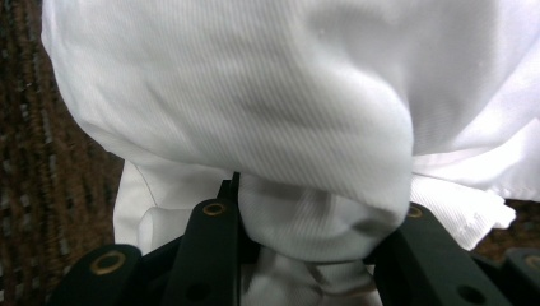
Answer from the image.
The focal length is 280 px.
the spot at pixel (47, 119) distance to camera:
13.4 cm
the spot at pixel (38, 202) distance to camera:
13.2 cm
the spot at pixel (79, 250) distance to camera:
13.2 cm
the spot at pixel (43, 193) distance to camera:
13.2 cm
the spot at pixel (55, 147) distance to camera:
13.3 cm
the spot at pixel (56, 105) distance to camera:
13.4 cm
